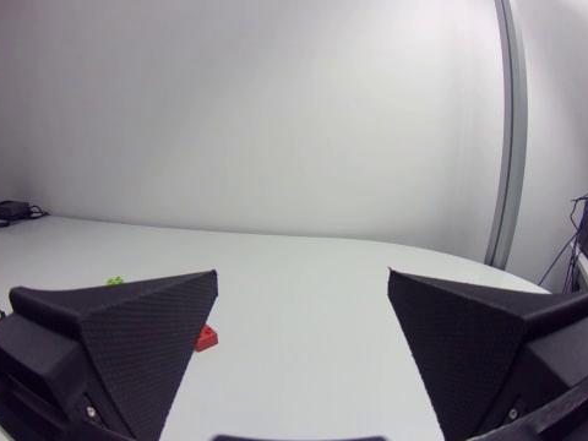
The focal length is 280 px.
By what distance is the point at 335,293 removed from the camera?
18.99 inches

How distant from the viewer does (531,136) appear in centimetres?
69.1

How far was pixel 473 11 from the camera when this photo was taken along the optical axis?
1.959 ft

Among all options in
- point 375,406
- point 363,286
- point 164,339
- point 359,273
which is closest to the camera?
point 164,339

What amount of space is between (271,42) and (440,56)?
0.52 metres

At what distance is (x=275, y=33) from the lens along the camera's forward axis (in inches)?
25.80

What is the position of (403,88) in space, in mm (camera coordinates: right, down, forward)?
(315, -379, 696)

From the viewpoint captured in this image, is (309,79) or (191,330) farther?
(309,79)

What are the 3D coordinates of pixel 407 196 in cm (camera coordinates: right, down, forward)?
(33.9, -6.9, 78.6)

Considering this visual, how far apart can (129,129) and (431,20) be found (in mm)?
1012

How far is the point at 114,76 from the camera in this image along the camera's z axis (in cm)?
67.9

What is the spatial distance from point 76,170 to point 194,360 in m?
0.88

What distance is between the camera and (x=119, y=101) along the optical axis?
703mm

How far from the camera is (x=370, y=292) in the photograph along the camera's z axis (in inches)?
19.15

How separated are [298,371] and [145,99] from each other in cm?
82.0

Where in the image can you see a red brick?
(207, 339)

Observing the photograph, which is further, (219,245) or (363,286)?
(219,245)

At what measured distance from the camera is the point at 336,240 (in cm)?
76.8
